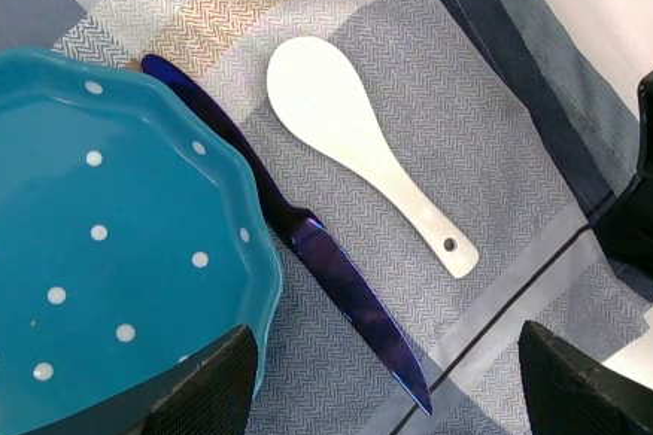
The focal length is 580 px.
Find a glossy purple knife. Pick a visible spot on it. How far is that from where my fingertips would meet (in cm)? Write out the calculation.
Where the fingertips would meet: pixel (385, 337), depth ≈ 14.9 cm
Glossy purple knife: pixel (295, 225), depth ≈ 26.3 cm
Forward = object depth - fingertip depth = 26.3 - 14.9 = 11.4 cm
Right of the fingertips ≈ -4.2 cm
Down from the fingertips ≈ -3.7 cm
Straight-line distance = sqrt(forward^2 + right^2 + down^2) = sqrt(11.4^2 + (-4.2)^2 + (-3.7)^2) = 12.7 cm
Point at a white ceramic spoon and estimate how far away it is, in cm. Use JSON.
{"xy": [319, 100], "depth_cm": 26.6}
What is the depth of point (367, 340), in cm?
26.5
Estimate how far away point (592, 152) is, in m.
0.29
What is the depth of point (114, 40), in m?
0.25
